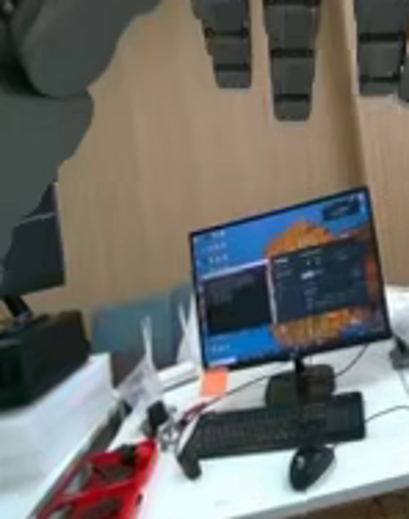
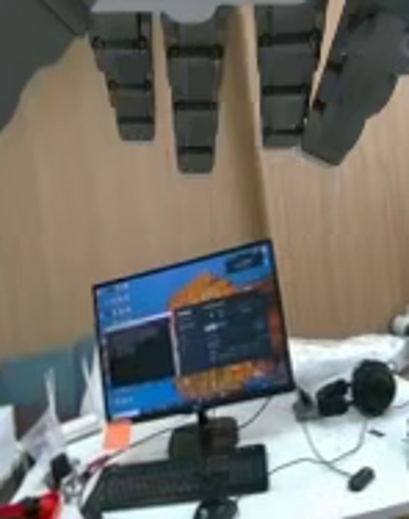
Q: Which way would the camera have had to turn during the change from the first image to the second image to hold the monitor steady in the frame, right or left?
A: left
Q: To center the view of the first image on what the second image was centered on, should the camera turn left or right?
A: right
